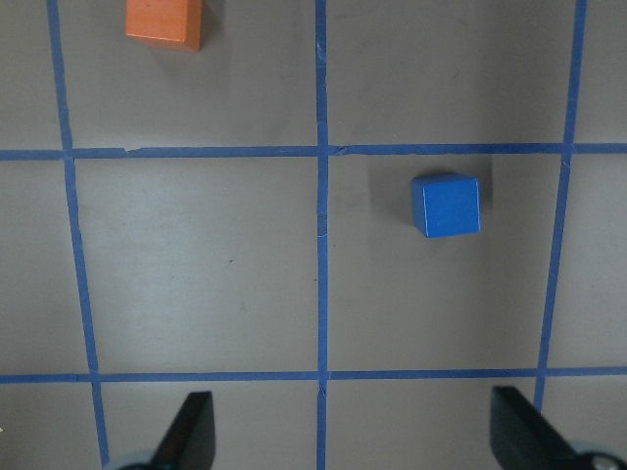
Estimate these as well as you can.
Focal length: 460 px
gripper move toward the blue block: 10 centimeters to the right, then 6 centimeters up, then 25 centimeters forward.
